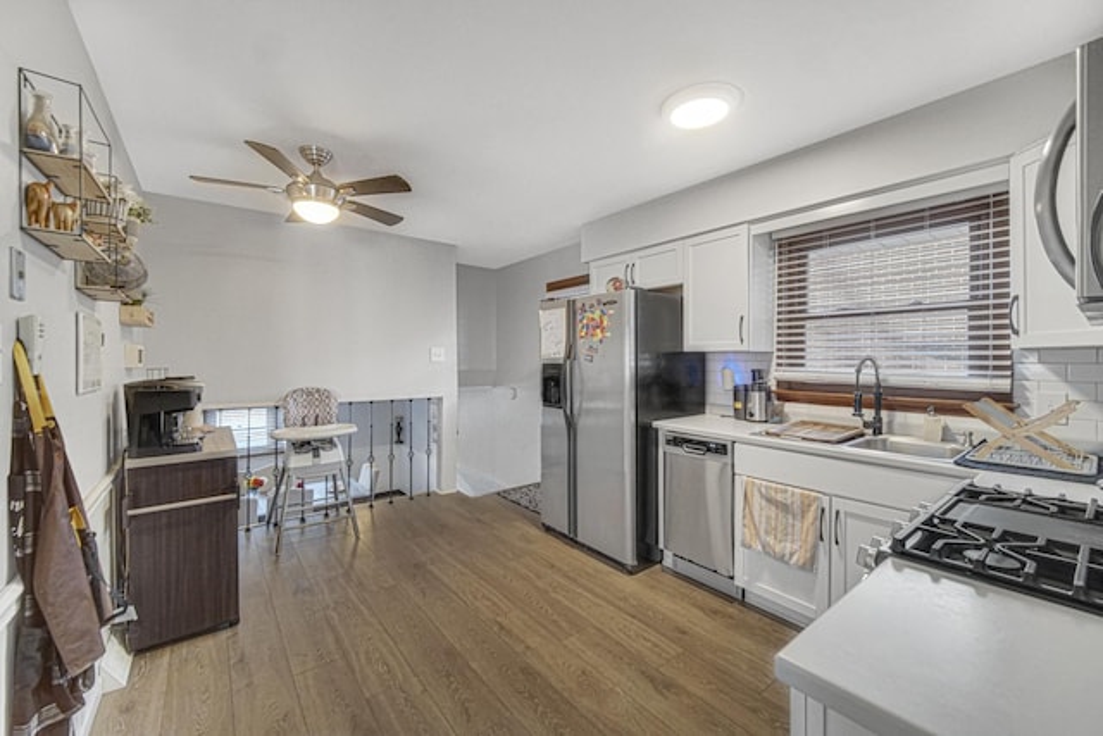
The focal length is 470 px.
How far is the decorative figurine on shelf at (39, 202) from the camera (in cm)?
122.0
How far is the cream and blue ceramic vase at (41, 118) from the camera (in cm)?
118.0
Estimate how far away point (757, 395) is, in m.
2.816
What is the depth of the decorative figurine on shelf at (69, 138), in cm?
127.1
